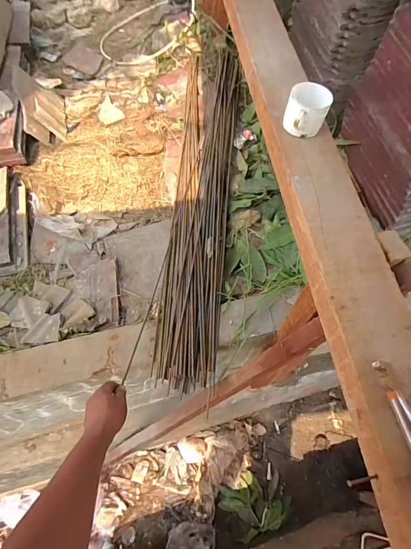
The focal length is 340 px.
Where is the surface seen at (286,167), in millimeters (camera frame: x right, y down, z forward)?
(154, -205, 659)

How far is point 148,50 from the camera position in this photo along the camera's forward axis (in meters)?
1.546

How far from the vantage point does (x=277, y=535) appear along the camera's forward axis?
4.942 ft

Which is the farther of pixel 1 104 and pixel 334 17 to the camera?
pixel 1 104

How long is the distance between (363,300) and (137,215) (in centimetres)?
83.1

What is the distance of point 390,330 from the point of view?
0.499m

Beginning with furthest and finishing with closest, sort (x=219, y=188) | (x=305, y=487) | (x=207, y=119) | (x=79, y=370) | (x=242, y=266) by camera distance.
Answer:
(x=305, y=487)
(x=207, y=119)
(x=219, y=188)
(x=242, y=266)
(x=79, y=370)

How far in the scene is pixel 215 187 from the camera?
112.1 centimetres

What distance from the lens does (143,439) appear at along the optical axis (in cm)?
115.5

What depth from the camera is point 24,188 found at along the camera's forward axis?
1120mm

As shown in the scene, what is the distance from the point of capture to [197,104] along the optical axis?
52.06 inches

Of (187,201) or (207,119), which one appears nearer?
(187,201)

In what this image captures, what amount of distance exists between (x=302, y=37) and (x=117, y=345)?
113.7 centimetres

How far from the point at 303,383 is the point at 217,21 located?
1488mm

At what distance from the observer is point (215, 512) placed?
4.995 ft

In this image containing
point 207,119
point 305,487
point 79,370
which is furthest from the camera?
point 305,487

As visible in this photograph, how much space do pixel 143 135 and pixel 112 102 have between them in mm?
263

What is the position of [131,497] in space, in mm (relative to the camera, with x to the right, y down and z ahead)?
(-334, 1012, 1561)

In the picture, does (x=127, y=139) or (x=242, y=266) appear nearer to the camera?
(x=242, y=266)

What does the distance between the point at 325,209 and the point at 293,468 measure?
147.0cm

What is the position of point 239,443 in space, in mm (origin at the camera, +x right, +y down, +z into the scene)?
(159, 793, 1618)

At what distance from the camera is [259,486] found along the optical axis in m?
1.569

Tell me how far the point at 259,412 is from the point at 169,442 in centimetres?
45.6
